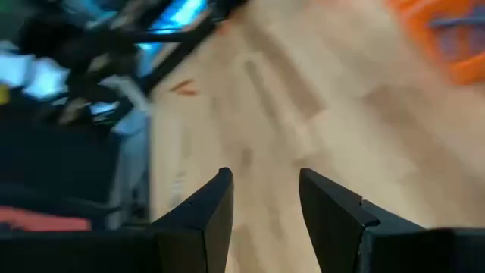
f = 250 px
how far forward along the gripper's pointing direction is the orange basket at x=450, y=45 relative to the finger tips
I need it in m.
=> 0.204
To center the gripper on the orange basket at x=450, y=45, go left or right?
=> right
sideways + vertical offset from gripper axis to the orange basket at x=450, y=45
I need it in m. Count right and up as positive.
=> [0.223, 0.055]
